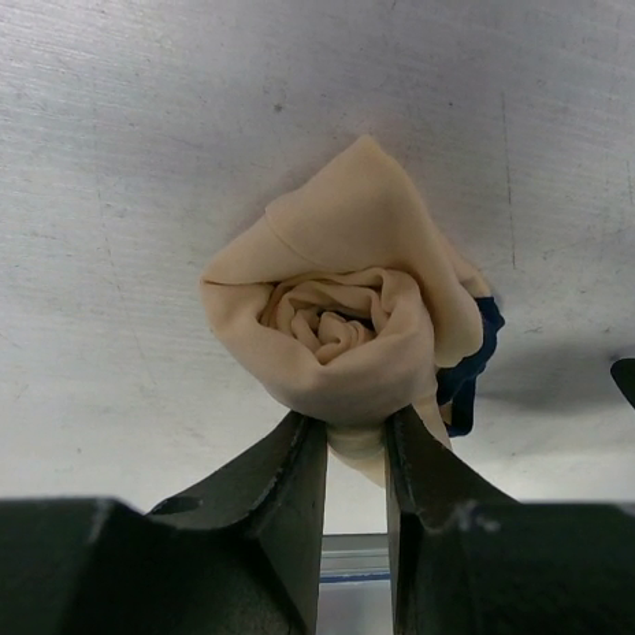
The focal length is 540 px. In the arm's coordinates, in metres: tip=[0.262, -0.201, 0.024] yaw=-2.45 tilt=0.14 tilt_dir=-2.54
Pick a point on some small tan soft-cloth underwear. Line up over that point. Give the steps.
Small tan soft-cloth underwear: pixel (340, 300)
Spot straight below the gripper: (359, 396)
Offset right in the image ≈ -0.003 m
Offset up in the image ≈ 0.042 m
Image right, in the arm's axes = (cos(yaw), sin(yaw)) = (cos(-2.45), sin(-2.45)) = (-0.770, -0.638)
Image up, in the arm's axes = (-sin(yaw), cos(yaw)) = (0.638, -0.770)
Move = offset right × image right + offset up × image up = -0.003 × (-0.770, -0.638) + 0.042 × (0.638, -0.770) = (0.029, -0.030) m
New position = tip + move = (0.262, -0.201) + (0.029, -0.030) = (0.291, -0.231) m
Distance to move = √(0.029² + (-0.030)²) = 0.042 m
Lined up before the move (within 0.02 m)? 0.042 ≥ 0.02, so no
